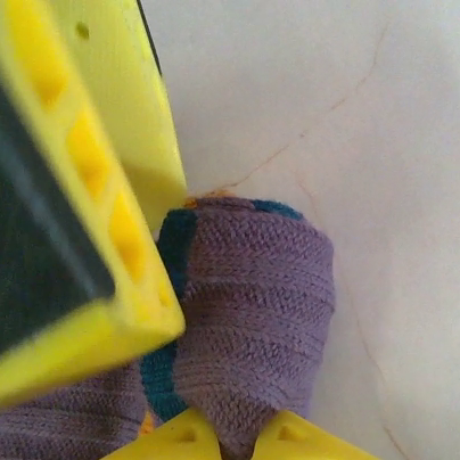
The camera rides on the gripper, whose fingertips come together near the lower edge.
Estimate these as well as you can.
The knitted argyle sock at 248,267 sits 4cm from the gripper's fingertips.
